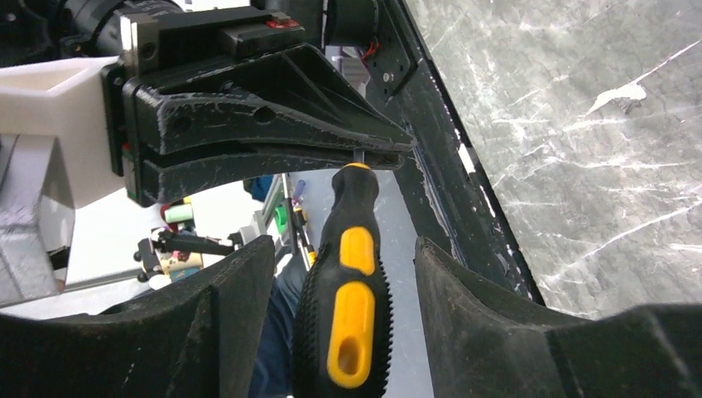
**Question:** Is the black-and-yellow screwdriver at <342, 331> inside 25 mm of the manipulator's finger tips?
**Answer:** Nope.

